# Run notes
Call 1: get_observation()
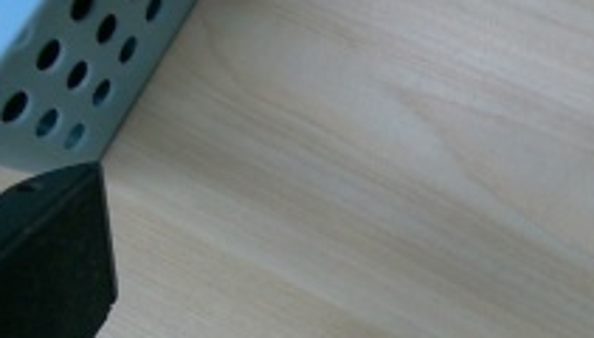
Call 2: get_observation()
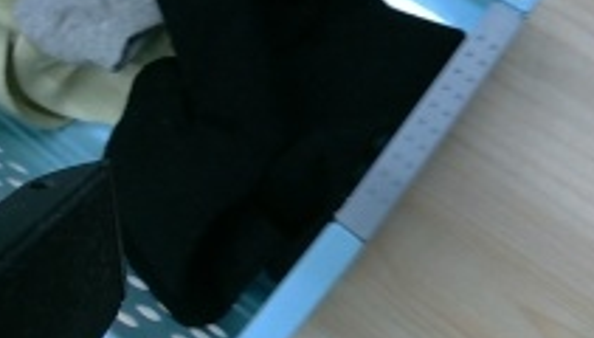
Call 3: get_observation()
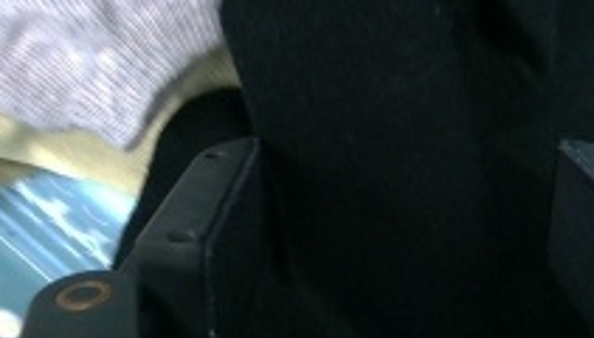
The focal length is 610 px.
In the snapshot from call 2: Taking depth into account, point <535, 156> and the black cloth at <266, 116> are 11 centimeters apart.
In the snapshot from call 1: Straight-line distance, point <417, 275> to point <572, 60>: 8 centimeters.
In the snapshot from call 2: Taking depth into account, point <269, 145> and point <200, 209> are 3 centimeters apart.
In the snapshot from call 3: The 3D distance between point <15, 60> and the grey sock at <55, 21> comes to 1 centimeter.
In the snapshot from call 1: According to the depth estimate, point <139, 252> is 20 centimeters from the camera.
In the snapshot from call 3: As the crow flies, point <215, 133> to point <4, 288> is 7 centimeters.
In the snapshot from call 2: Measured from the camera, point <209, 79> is 22 centimeters away.
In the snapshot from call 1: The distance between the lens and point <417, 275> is 18 centimeters.
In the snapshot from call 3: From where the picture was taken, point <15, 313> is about 15 centimeters away.
